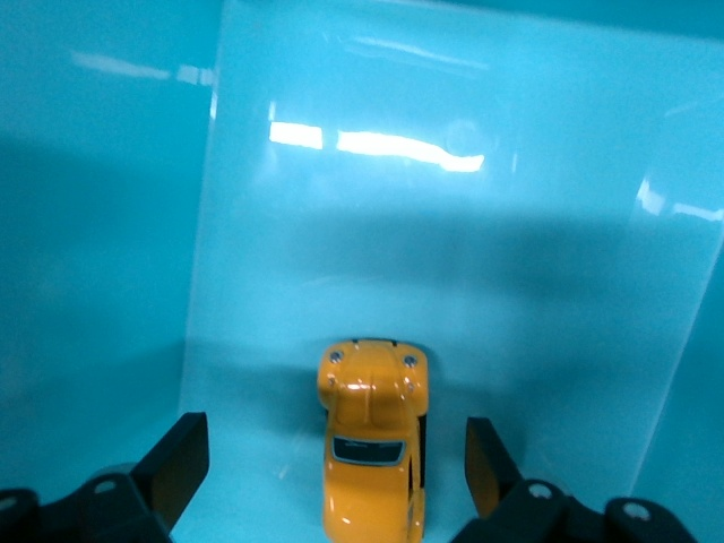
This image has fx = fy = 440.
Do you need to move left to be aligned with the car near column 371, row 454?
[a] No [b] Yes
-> a
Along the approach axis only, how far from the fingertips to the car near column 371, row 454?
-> 1.4 cm
